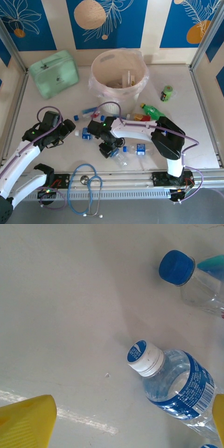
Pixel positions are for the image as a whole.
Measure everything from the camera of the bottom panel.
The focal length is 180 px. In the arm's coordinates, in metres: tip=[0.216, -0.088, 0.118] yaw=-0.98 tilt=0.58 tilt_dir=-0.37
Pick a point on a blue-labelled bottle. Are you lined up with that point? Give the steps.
Blue-labelled bottle: at (179, 387)
Going straight down, the gripper lands at: (84, 359)
Offset right in the picture: about 0.070 m
Offset up in the picture: about -0.022 m
Picture right, in the arm's axes = (cos(yaw), sin(yaw)) = (cos(-0.98), sin(-0.98)) = (0.557, -0.830)
Picture up, in the arm's axes = (-sin(yaw), cos(yaw)) = (0.830, 0.557)
Move = offset right * picture right + offset up * picture up = 0.070 * (0.557, -0.830) + (-0.022) * (0.830, 0.557) = (0.021, -0.070) m
Target = tip + move = (0.216, -0.088) + (0.021, -0.070) = (0.237, -0.158) m
Length of the move = sqrt(0.021^2 + (-0.070)^2) = 0.073 m
Lined up (within 0.02 m)? 0.073 >= 0.02, so no
